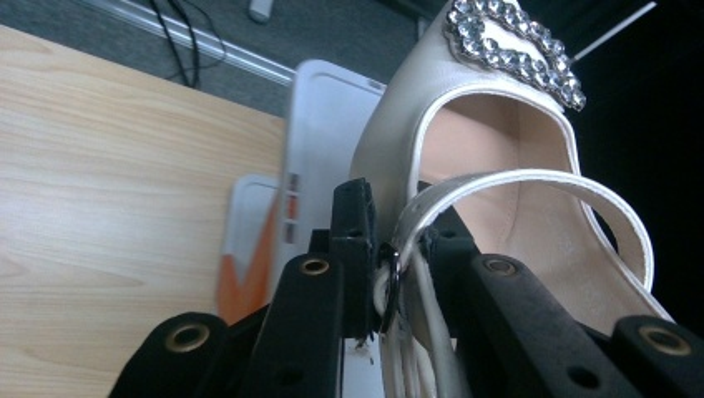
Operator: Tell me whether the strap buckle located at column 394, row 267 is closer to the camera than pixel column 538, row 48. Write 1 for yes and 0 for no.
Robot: 1
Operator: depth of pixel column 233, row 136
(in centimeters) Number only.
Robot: 36.7
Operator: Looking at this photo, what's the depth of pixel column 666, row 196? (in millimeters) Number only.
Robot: 879
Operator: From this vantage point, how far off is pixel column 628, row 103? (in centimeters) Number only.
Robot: 103.5
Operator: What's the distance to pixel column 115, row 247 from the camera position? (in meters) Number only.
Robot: 0.279
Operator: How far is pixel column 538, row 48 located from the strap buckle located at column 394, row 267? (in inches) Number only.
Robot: 5.3
